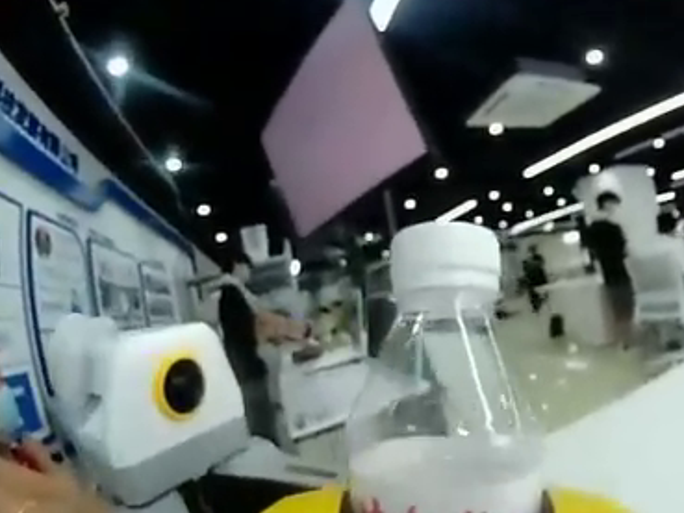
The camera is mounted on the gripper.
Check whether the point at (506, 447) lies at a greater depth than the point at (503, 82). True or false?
false

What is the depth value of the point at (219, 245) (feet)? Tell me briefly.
Maybe 16.4 ft.

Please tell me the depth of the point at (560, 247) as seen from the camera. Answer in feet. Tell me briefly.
The camera is 14.5 ft from the point at (560, 247).

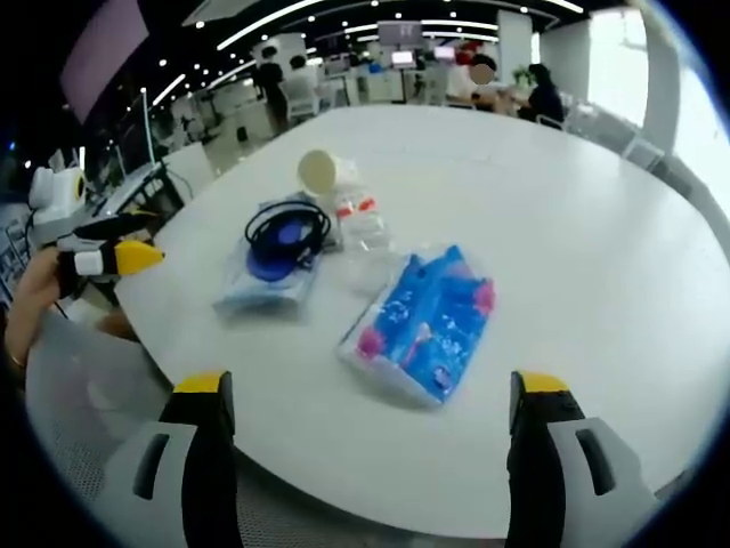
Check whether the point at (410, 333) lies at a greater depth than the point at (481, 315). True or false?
false

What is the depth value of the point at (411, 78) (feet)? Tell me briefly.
Maybe 8.7 ft.

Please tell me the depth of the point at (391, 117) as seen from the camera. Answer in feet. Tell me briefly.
The camera is 2.4 ft from the point at (391, 117).

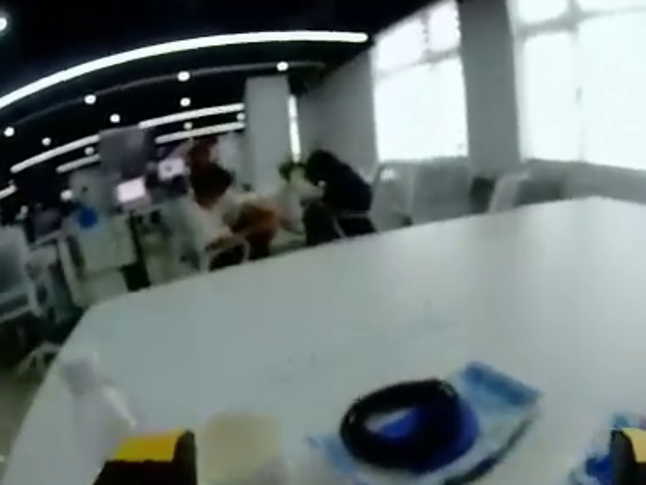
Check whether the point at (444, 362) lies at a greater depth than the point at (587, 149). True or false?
false

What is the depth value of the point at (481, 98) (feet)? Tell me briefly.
Maybe 8.9 ft.

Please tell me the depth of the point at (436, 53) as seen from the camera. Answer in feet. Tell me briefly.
The camera is 10.4 ft from the point at (436, 53).

